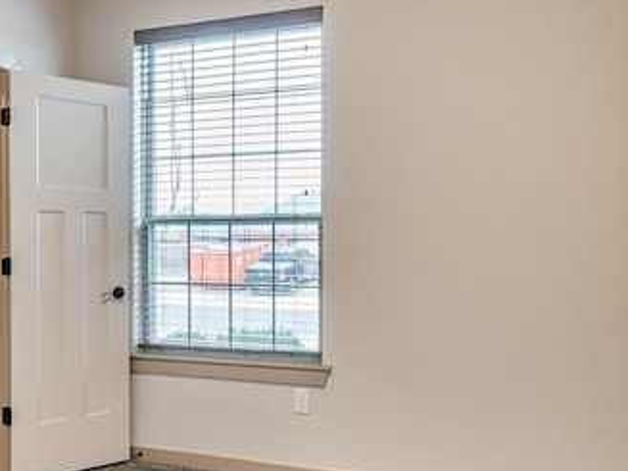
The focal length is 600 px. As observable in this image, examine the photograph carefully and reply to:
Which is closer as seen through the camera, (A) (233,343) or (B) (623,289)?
(B) (623,289)

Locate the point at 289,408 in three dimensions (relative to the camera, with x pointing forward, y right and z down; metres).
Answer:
(3.06, -0.14, 0.89)

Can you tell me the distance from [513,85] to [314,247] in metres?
1.18

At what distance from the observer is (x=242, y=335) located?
319cm

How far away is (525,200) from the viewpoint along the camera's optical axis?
9.14ft

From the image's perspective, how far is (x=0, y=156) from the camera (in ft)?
9.53

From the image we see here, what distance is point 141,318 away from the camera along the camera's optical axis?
338 centimetres

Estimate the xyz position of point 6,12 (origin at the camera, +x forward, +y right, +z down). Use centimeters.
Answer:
(298, -157, -113)

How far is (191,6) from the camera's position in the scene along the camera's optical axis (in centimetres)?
329

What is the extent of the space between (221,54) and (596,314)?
2230 mm

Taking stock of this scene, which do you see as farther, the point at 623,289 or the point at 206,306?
the point at 206,306

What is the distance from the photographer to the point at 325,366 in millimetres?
2993

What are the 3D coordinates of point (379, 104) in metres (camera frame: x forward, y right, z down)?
(2.98, 0.30, -0.62)

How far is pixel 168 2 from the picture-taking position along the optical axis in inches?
131

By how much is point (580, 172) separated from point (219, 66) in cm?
186

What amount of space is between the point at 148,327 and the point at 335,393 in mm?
1146

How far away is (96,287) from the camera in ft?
10.3

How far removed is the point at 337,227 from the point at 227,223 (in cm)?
61

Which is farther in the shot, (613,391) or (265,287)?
(265,287)

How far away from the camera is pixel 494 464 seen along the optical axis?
9.11 ft

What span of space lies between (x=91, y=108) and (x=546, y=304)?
2.45 meters
